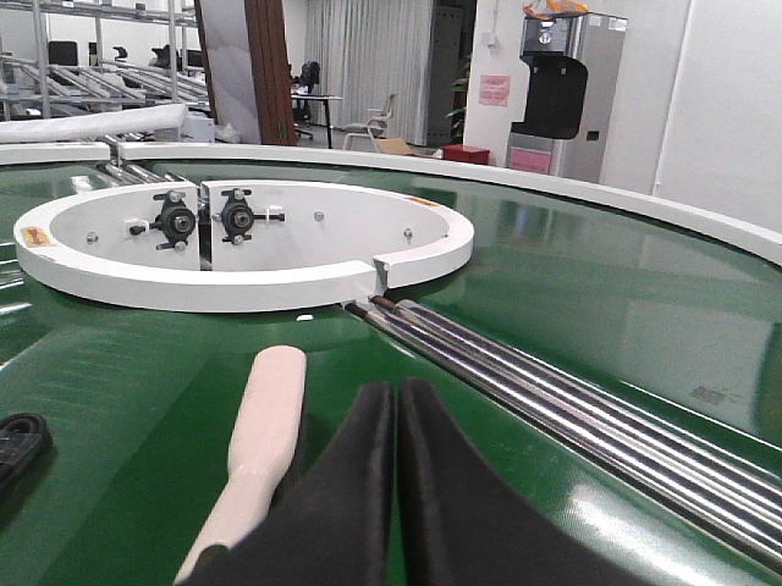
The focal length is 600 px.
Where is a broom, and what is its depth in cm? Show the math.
Position in the image: (268, 421)
Endpoints: (228, 461), (282, 480)
Size in the image = sqrt((282 - 228)^2 + (480 - 461)^2) = 57 px
True size ≈ 3.1 cm
Distance = focal length * true size / size in the image = 600 * 3.1 / 57 = 32.6 cm
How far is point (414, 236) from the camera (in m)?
1.057
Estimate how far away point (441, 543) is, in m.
0.066
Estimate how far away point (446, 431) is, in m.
0.095
